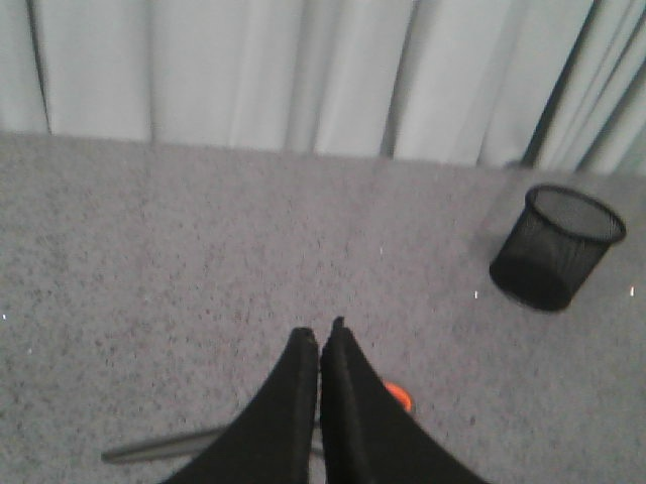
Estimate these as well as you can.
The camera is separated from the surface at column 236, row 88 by 56 centimeters.
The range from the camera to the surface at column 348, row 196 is 57 centimeters.
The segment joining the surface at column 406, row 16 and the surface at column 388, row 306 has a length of 34 centimeters.
